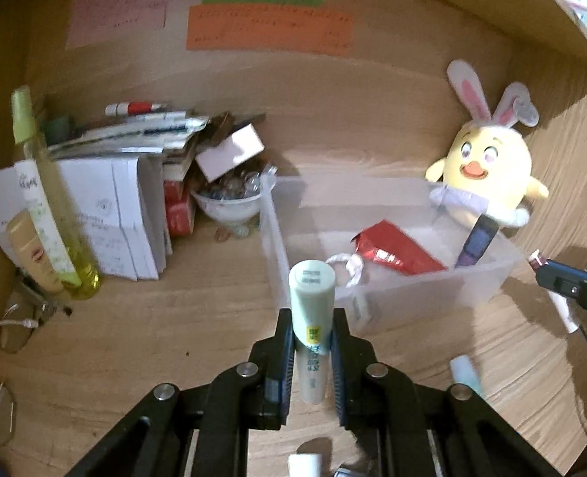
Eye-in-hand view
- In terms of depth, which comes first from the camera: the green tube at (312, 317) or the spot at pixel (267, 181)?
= green tube at (312, 317)
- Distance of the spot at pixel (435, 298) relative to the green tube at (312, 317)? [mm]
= 172
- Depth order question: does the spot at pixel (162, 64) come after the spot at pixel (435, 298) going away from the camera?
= yep
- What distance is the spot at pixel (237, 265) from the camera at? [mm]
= 291
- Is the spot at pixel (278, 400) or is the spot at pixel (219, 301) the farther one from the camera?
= spot at pixel (219, 301)
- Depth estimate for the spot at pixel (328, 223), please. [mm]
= 339
